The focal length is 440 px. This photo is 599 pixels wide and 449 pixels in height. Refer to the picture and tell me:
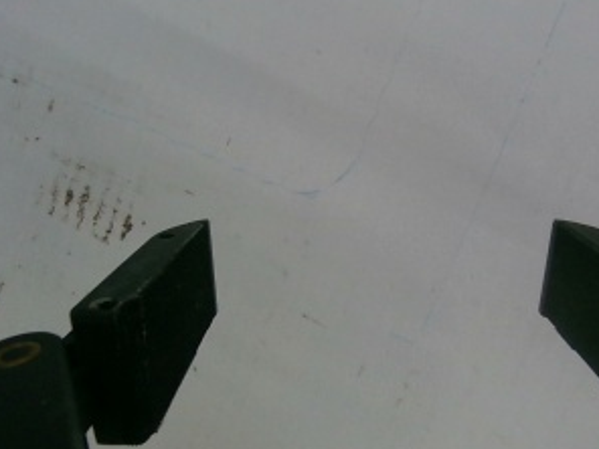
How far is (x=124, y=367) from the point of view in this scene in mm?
69

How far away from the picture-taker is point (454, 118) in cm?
23.5

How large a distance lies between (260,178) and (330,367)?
11.8 cm

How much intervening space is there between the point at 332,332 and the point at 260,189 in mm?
94

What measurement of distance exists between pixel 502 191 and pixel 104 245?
243mm

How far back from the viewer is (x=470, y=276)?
0.234 metres

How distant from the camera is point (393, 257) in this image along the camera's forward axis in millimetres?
245

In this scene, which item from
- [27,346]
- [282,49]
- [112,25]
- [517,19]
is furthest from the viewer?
[112,25]

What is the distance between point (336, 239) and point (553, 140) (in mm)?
129

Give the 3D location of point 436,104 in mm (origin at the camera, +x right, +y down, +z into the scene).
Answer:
(76, -67, 237)

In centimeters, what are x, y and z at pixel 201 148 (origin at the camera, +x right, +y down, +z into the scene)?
(-5.9, -4.6, 27.2)

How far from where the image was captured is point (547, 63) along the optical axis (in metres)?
0.222

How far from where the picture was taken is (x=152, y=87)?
0.280m

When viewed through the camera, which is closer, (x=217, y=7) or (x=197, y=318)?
(x=197, y=318)

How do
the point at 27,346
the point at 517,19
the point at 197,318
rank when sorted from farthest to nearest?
the point at 517,19
the point at 197,318
the point at 27,346

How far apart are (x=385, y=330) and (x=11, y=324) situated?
0.813 ft

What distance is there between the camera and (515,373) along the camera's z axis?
9.03 inches

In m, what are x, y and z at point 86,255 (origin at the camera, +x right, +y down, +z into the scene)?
(-0.136, 0.020, 0.294)

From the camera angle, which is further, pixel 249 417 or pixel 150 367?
pixel 249 417

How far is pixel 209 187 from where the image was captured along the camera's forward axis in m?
0.272

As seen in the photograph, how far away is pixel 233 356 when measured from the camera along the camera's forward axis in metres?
0.270

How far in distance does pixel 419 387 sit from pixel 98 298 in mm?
214

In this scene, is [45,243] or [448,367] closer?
[448,367]
